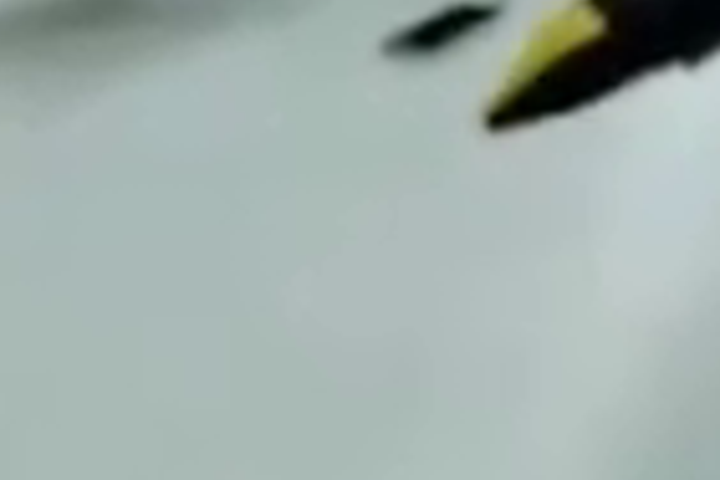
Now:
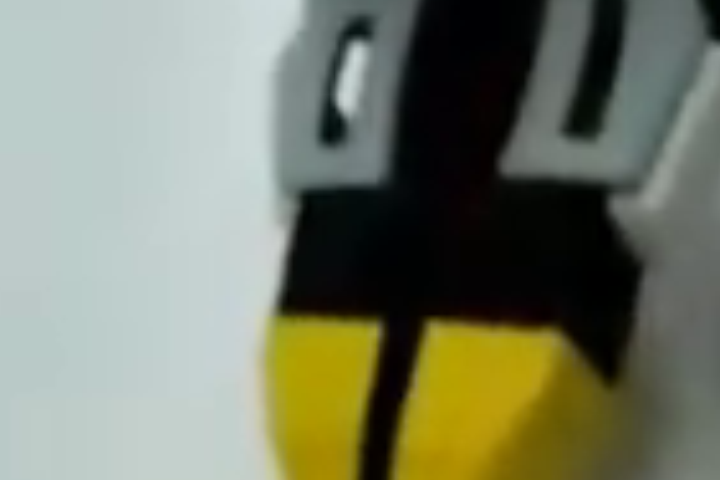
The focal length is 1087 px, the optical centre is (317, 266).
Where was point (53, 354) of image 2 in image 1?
[436, 422]
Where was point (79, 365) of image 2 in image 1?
[450, 430]
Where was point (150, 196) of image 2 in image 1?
[505, 334]
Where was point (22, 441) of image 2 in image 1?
[413, 467]
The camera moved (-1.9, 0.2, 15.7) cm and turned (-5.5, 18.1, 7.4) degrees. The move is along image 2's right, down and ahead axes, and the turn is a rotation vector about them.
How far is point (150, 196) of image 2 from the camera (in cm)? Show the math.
Match in image 1: (505, 334)
Lens distortion: small
With the camera's turn undone = (505, 334) rotated by (5.5, -18.1, -7.4) degrees = (160, 227)
Disparity in y = 227 - 196 = 31 px
Pixels from centre = 227 - 266 = -39 px
Depth = (focal length * move down - pixels from centre * move ahead) / disparity = (1087 * 0.2 - (-39) * 15.7) / 31 = (217.4 - (-612.3)) / 31 = 829.7 / 31 = 26.8 cm
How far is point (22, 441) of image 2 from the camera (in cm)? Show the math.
Match in image 1: (413, 467)
Lens distortion: too large to triangulate
Estimated depth ~ 20.1 cm
